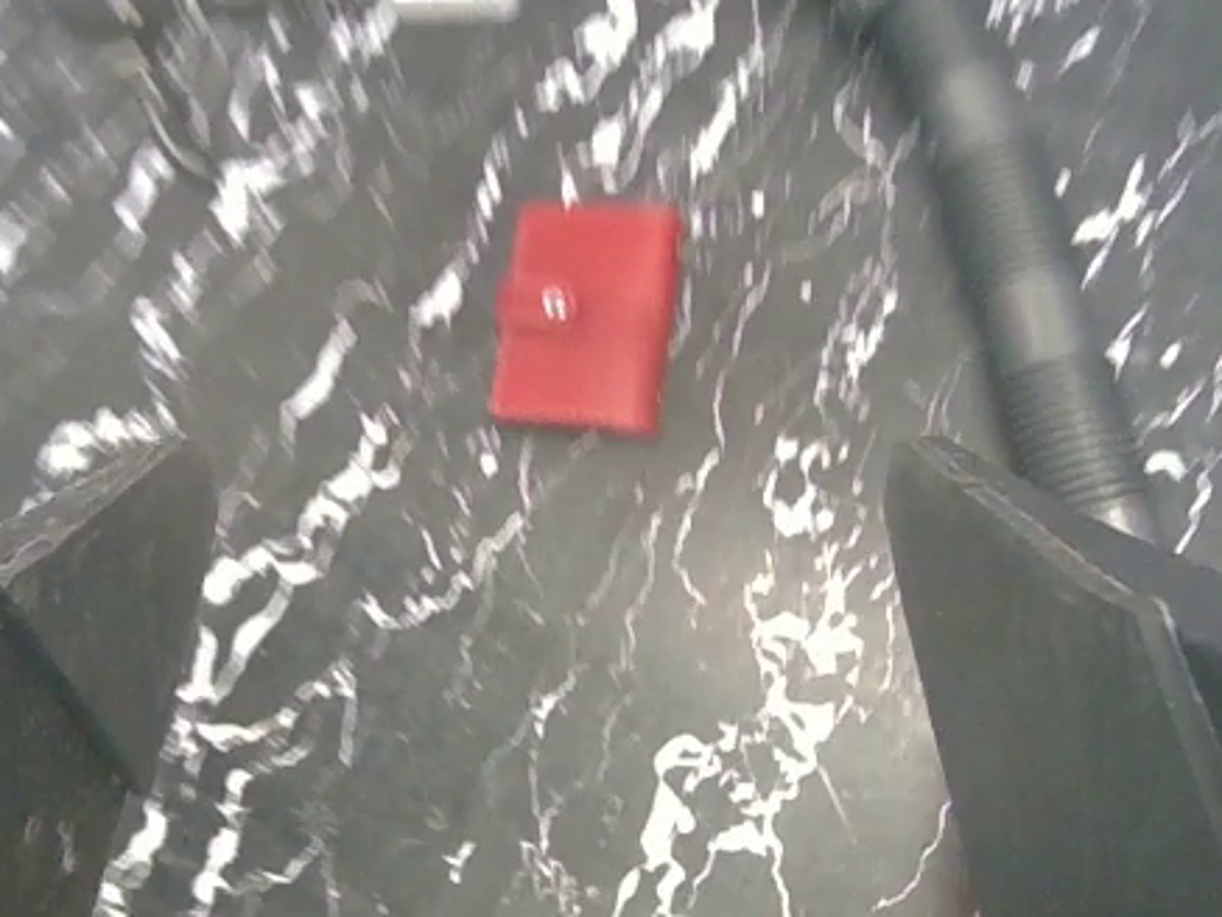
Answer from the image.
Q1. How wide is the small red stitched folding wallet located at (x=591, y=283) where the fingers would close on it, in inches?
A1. 3.1 in

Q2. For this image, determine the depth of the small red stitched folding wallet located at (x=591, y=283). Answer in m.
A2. 0.547 m

